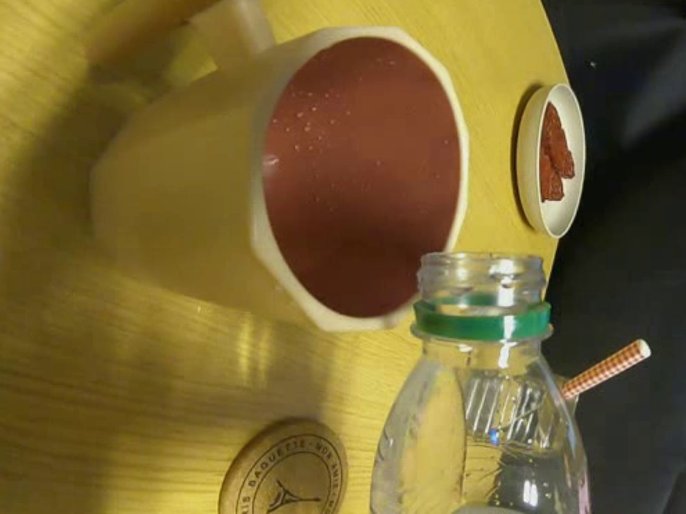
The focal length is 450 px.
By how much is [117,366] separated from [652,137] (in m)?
0.82

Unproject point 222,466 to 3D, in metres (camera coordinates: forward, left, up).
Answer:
(0.192, 0.065, -0.108)

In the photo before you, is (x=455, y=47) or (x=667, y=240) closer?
(x=455, y=47)

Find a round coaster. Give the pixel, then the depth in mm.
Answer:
[282,489], 212 mm

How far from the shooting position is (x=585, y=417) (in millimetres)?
497

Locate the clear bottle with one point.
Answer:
(480, 492)

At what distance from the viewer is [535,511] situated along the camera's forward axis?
3.17 inches

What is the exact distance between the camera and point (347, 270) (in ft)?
0.43

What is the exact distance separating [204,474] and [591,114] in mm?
855

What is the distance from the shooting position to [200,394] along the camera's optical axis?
189 millimetres

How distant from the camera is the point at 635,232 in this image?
56.8cm

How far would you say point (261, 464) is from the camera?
0.20m

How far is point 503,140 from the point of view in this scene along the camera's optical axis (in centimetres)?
41.3

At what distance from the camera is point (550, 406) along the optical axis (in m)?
0.09

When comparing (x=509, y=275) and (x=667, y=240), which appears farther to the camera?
(x=667, y=240)

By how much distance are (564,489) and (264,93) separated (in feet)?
0.39

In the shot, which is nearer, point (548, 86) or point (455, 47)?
point (455, 47)

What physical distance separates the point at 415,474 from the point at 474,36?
1.280ft

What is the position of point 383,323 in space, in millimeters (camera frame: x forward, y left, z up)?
(108, -10, -18)

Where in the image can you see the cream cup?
(279,172)
